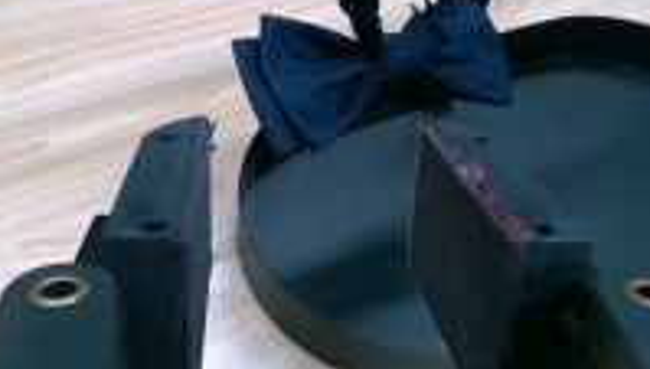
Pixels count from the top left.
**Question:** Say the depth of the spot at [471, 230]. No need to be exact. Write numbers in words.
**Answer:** eighty-six millimetres

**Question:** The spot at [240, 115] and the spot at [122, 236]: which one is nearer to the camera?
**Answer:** the spot at [122, 236]

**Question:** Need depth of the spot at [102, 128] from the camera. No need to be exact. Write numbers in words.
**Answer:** three hundred sixty-one millimetres

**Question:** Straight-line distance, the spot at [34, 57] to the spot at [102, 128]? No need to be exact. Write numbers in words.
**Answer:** seventy-three millimetres

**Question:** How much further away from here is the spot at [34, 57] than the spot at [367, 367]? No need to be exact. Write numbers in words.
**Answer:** one hundred four millimetres

